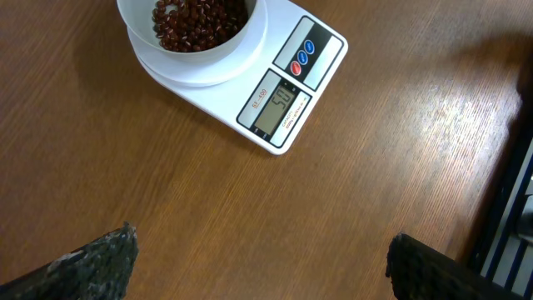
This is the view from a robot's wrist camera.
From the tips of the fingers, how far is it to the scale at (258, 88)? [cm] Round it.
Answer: 21 centimeters
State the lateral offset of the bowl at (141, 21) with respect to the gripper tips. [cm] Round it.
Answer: Left 12 centimeters
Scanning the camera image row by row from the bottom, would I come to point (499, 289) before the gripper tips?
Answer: Yes
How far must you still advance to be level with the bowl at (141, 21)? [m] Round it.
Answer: 0.21 meters
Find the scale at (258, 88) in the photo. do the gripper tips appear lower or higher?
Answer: Lower
